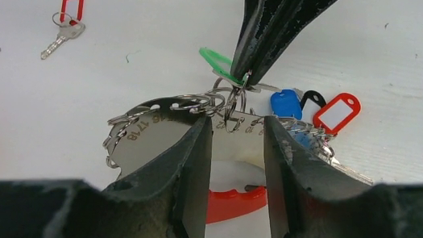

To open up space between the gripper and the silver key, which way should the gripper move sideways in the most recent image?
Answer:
Right.
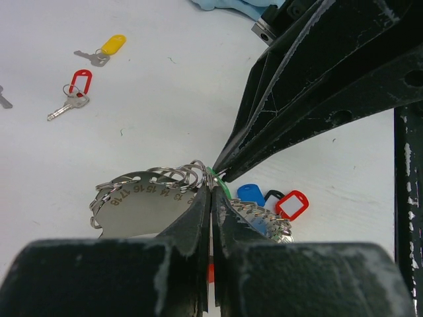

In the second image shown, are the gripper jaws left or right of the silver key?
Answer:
Right.
